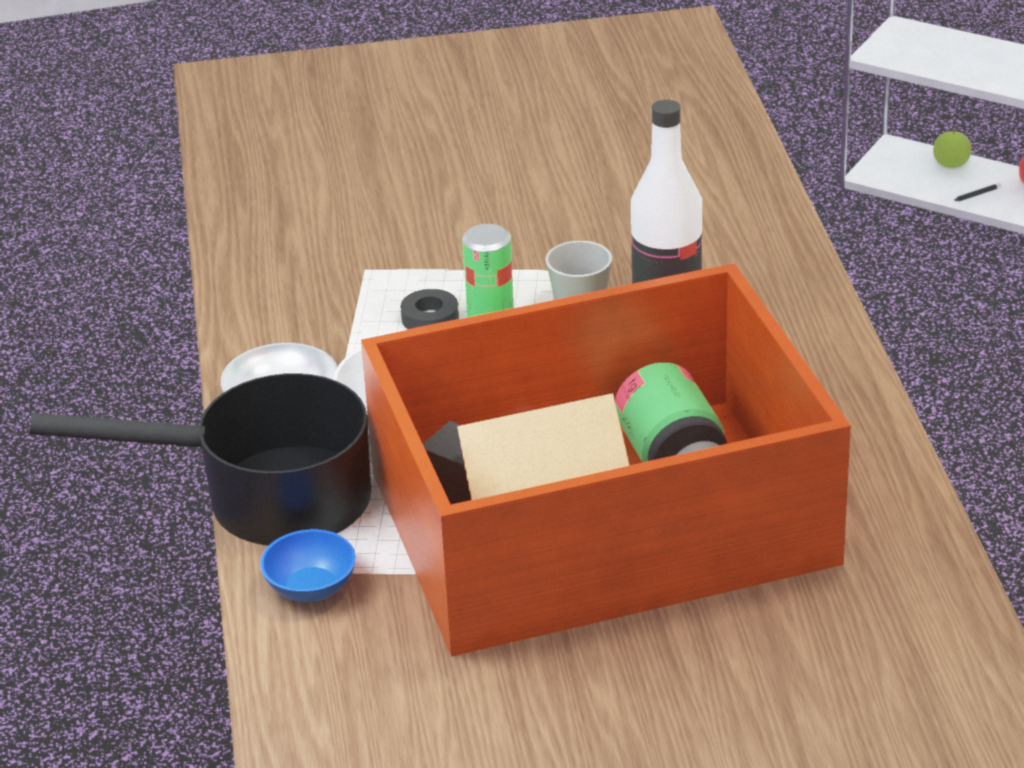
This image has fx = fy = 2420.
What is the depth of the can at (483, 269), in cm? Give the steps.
Physical size ~ 5.1 cm
Opposite edges: (464, 271), (511, 268)
Apparent size = sqrt((511 - 464)**2 + (271 - 268)**2) = 47 px
Depth = focal length * physical size / apparent size = 2420 * 5.1 / 47 = 262.6 cm
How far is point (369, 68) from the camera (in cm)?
324.3
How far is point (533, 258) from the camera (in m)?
2.843
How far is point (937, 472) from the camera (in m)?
2.482
